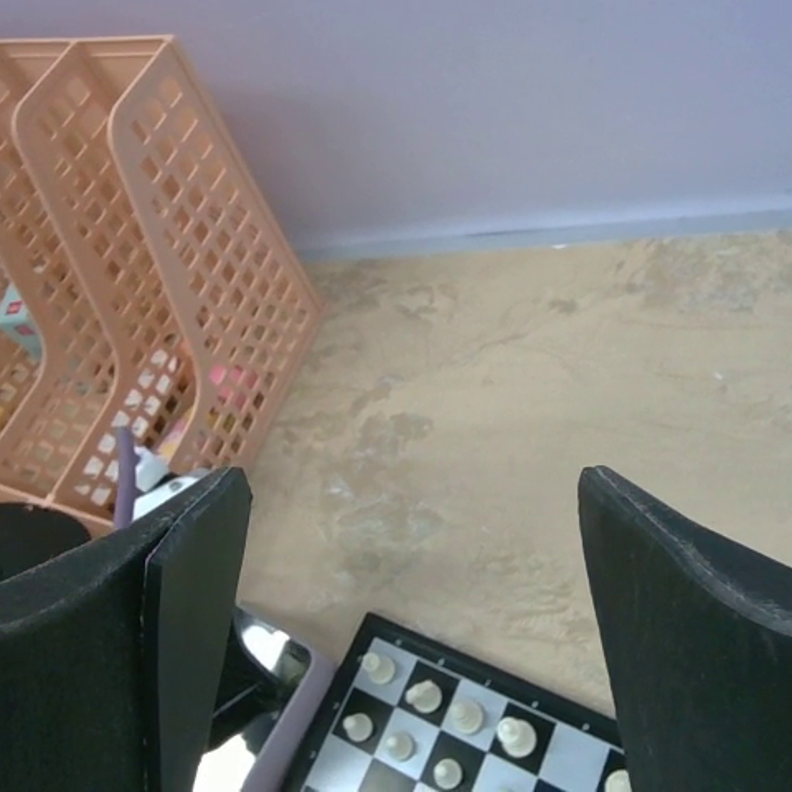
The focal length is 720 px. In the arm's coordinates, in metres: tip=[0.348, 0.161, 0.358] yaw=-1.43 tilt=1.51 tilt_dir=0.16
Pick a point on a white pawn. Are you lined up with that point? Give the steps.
White pawn: pixel (515, 730)
Going straight down, the gripper lands at: (563, 750)
Gap right in the picture ≈ -0.022 m
Gap up in the picture ≈ 0.006 m
Picture right, in the arm's axes = (cos(yaw), sin(yaw)) = (cos(-1.43), sin(-1.43)) = (0.140, -0.990)
Picture up, in the arm's axes = (-sin(yaw), cos(yaw)) = (0.990, 0.140)
Move = gap right × picture right + gap up × picture up = -0.022 × (0.140, -0.990) + 0.006 × (0.990, 0.140) = (0.003, 0.023) m
Target = tip + move = (0.348, 0.161) + (0.003, 0.023) = (0.351, 0.184) m
Length of the move = √(0.003² + 0.023²) = 0.023 m
Lined up (within 0.02 m)? 0.023 ≥ 0.02, so no
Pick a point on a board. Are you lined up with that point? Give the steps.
Board: pixel (340, 763)
Going straight down, the gripper lands at: (563, 750)
Gap right in the picture ≈ -0.136 m
Gap up in the picture ≈ -0.002 m
Picture right, in the arm's axes = (cos(yaw), sin(yaw)) = (cos(-1.43), sin(-1.43)) = (0.140, -0.990)
Picture up, in the arm's axes = (-sin(yaw), cos(yaw)) = (0.990, 0.140)
Move = gap right × picture right + gap up × picture up = -0.136 × (0.140, -0.990) + (-0.002) × (0.990, 0.140) = (-0.021, 0.134) m
Target = tip + move = (0.348, 0.161) + (-0.021, 0.134) = (0.327, 0.295) m
Length of the move = √((-0.021)² + 0.134²) = 0.136 m
Lined up (within 0.02 m)? 0.136 ≥ 0.02, so no
